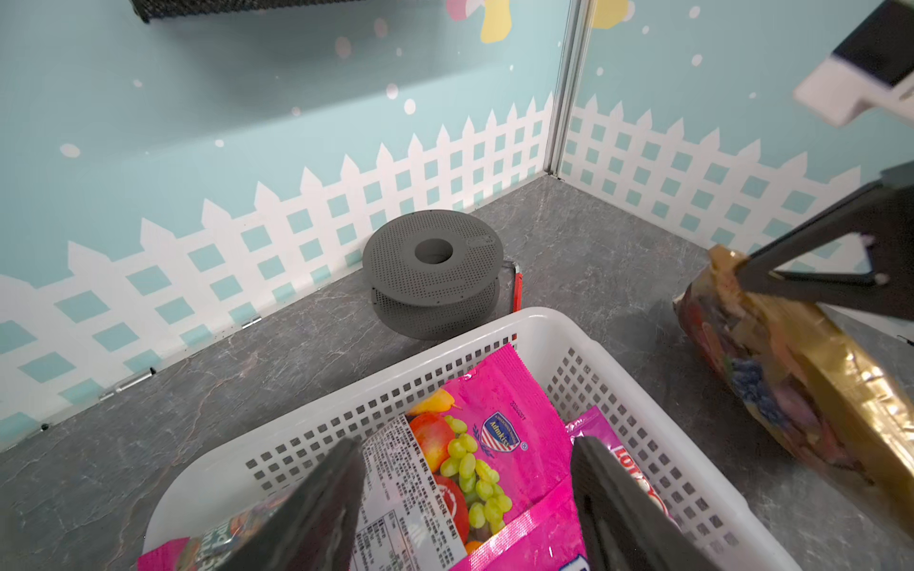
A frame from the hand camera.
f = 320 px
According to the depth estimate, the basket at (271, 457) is 24.6 centimetres from the camera.
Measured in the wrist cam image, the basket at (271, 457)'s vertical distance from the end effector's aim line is 13.9 centimetres down.
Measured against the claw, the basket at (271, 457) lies left.
